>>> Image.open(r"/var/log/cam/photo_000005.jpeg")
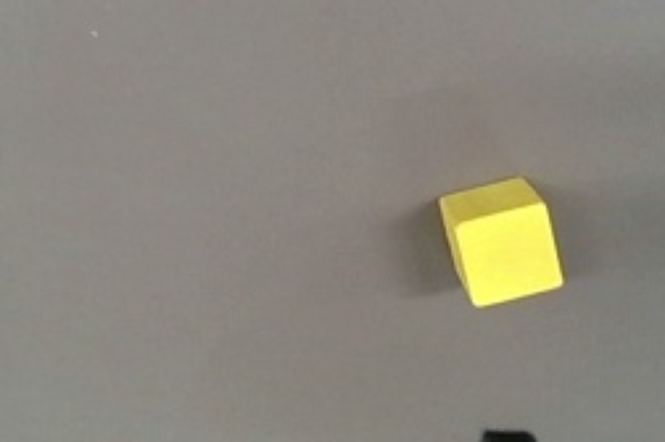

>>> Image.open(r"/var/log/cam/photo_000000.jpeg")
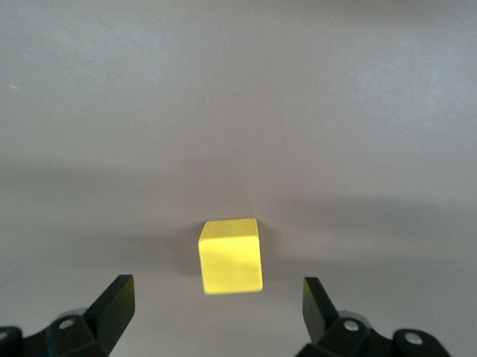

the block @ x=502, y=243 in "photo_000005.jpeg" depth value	54 centimeters
